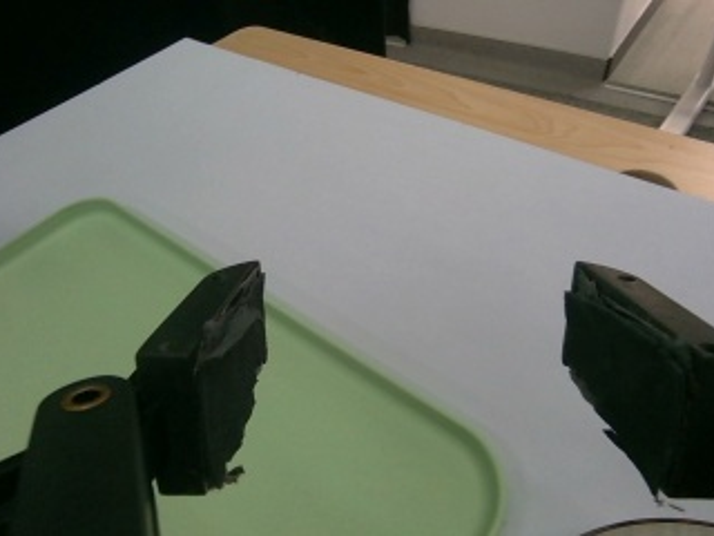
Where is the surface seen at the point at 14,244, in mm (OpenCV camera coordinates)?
(-254, -17, 366)

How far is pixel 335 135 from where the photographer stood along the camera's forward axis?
423mm

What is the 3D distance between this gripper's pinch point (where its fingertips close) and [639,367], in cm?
4.9

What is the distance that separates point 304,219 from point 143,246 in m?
0.118

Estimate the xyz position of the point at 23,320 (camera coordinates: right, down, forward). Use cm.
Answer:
(-22.1, 3.5, 32.7)

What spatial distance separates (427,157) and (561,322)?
176 mm

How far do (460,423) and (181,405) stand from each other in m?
0.182

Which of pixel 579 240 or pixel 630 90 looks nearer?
pixel 579 240

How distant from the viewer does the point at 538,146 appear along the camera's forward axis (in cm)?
41.0

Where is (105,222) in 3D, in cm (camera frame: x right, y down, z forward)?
(-19.5, -3.6, 38.2)

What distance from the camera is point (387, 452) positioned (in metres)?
0.235

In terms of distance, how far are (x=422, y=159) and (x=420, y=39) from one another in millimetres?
1734

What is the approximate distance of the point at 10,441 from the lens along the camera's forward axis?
27.0 centimetres

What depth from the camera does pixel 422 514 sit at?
215 millimetres

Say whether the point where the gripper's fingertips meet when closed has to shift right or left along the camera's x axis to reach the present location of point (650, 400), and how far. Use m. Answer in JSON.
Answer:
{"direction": "right", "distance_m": 0.033}

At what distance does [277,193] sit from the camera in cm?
38.1

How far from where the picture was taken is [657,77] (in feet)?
5.039

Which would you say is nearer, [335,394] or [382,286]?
[335,394]

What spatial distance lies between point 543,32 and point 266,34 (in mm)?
1311

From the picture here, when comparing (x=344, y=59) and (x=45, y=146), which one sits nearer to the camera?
(x=45, y=146)

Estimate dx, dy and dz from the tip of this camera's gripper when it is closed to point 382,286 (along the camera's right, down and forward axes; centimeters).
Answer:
(0.4, 0.3, 19.4)

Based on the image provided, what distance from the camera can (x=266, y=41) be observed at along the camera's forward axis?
616 millimetres

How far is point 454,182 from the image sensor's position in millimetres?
363

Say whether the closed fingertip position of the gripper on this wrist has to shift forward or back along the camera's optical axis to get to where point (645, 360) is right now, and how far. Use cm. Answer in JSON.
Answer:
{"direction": "back", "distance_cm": 3.8}

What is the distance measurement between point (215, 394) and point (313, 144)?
1.204 ft

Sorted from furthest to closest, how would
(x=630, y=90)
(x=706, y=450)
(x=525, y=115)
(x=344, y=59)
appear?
1. (x=630, y=90)
2. (x=344, y=59)
3. (x=525, y=115)
4. (x=706, y=450)

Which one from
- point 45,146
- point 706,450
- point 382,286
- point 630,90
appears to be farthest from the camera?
point 630,90
